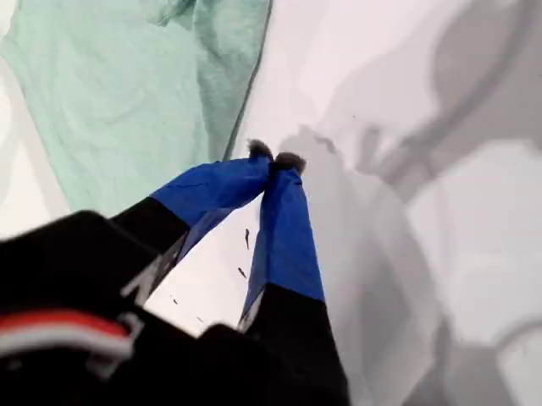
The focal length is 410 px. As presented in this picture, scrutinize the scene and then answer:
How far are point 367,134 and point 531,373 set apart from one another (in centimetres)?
12.2

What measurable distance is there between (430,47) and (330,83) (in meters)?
0.046

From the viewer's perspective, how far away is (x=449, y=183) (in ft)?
0.579

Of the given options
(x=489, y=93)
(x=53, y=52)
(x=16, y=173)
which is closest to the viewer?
(x=489, y=93)

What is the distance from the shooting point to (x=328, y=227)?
0.217 meters

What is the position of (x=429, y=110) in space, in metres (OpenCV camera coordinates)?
(0.067, -0.039, 0.174)

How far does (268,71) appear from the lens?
8.43 inches

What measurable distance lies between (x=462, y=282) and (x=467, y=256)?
0.013 metres

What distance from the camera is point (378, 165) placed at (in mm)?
192

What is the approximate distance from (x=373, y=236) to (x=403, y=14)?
0.324 ft

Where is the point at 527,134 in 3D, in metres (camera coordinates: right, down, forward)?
(0.096, -0.025, 0.156)

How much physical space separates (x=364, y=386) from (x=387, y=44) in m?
0.174

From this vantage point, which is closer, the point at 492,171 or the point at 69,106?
the point at 492,171

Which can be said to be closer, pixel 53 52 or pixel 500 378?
pixel 500 378

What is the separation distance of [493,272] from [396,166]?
6.0 centimetres

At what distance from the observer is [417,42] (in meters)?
0.170

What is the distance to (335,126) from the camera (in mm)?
200

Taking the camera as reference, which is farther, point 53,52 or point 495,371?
point 53,52

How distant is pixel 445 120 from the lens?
0.171 m

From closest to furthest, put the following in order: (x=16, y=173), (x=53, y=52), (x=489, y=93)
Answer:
1. (x=489, y=93)
2. (x=53, y=52)
3. (x=16, y=173)

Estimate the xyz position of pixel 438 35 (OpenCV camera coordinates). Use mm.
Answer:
(67, -66, 165)

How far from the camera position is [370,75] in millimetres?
184

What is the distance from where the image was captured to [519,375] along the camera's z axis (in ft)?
0.582
